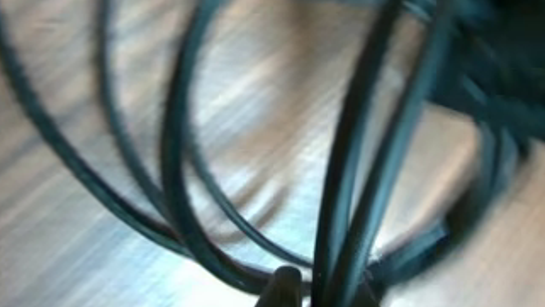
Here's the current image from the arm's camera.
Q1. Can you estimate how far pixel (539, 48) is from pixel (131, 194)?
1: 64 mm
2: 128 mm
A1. 2

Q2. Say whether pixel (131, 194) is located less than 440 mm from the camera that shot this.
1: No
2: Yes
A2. 2

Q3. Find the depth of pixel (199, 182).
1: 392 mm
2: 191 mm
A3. 2

